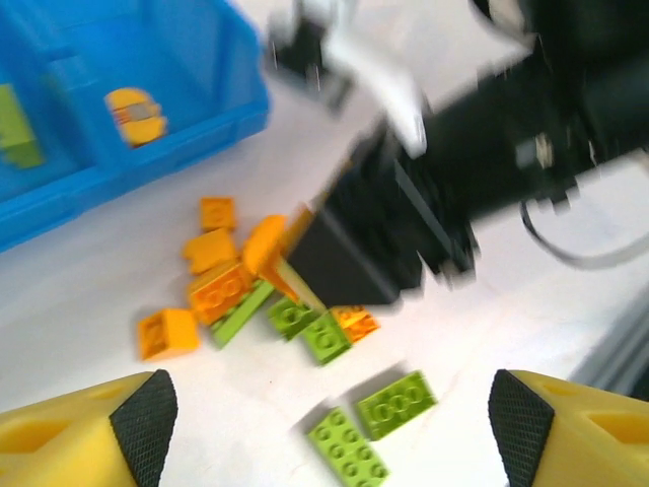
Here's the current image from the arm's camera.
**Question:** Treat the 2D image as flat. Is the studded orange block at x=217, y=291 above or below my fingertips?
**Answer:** Above.

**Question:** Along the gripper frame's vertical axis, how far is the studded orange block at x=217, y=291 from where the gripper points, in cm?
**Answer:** Down 10.1 centimeters.

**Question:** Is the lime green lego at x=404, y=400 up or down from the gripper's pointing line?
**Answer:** Down.

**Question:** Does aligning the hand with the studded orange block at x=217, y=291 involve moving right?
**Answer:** nope

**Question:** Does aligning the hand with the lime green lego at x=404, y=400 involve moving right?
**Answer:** yep

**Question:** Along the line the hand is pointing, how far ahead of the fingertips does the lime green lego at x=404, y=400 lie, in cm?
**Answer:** Approximately 17.2 centimeters.

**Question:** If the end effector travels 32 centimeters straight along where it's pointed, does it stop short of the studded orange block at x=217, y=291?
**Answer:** nope

